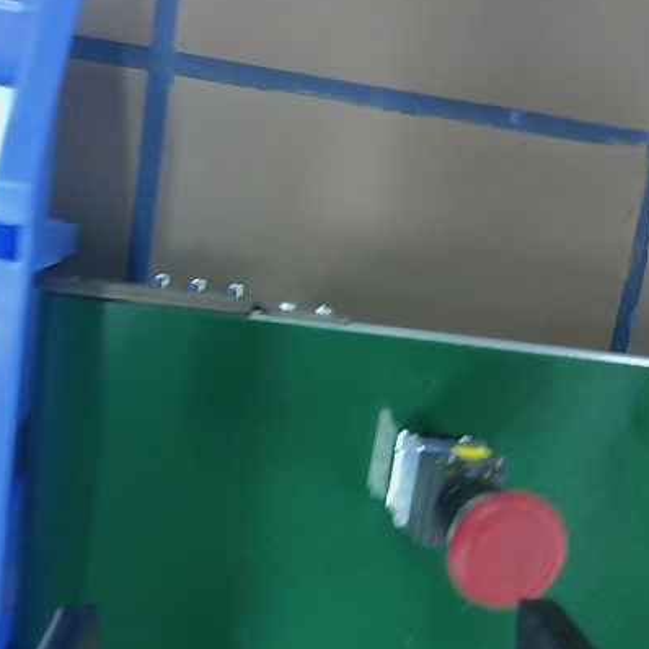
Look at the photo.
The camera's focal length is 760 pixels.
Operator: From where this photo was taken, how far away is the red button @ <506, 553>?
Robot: 10.0 in.
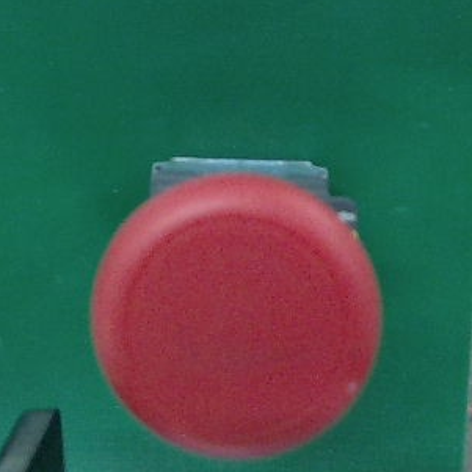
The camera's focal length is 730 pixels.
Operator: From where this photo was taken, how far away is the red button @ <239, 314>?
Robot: 5.1 in.
